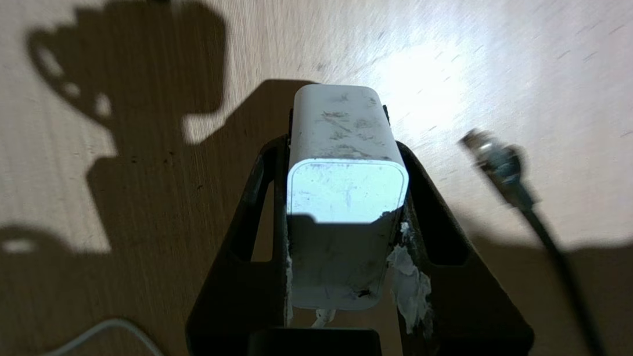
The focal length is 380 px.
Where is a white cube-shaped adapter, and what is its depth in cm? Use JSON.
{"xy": [346, 180], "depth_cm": 9.3}
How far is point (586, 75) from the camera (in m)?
0.17
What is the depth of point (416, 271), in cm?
8.2
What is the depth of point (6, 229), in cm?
18.1
